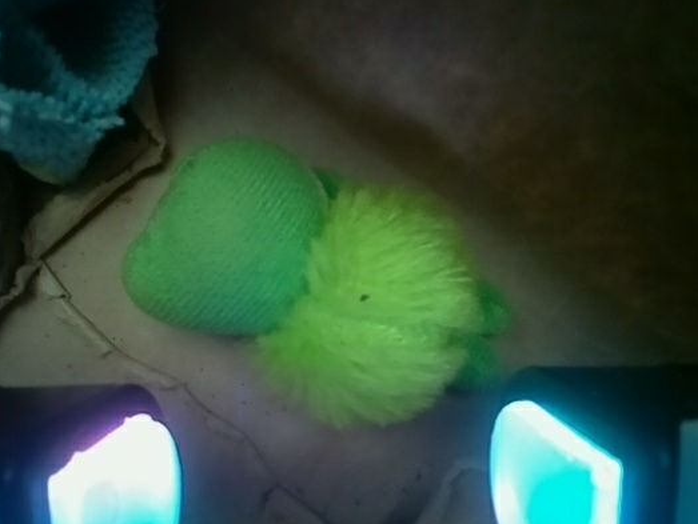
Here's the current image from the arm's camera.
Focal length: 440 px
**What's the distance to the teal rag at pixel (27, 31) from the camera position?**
5.3cm

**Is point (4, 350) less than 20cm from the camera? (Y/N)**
Y

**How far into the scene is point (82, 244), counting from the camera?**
8.9cm

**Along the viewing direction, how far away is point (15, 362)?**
8.5cm

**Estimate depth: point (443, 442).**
9.5cm

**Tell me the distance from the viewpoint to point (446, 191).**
9.2cm

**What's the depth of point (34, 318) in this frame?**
8.7cm

